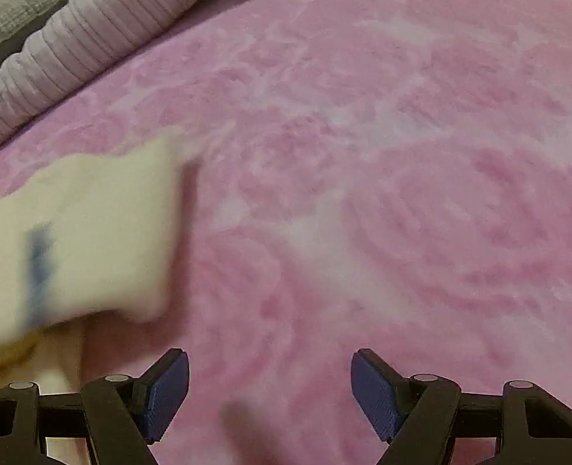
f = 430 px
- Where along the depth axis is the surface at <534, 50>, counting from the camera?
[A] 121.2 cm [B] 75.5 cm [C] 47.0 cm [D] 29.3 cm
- [D]
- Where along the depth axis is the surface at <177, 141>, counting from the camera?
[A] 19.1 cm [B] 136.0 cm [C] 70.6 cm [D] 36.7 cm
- [D]
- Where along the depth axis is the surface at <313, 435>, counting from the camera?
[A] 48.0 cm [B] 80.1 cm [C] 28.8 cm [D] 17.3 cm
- [D]
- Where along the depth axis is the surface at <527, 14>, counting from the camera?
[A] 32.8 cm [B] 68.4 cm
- [A]
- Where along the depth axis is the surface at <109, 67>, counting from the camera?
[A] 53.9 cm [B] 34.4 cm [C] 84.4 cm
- [A]
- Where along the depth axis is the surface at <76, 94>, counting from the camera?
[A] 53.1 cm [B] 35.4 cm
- [A]
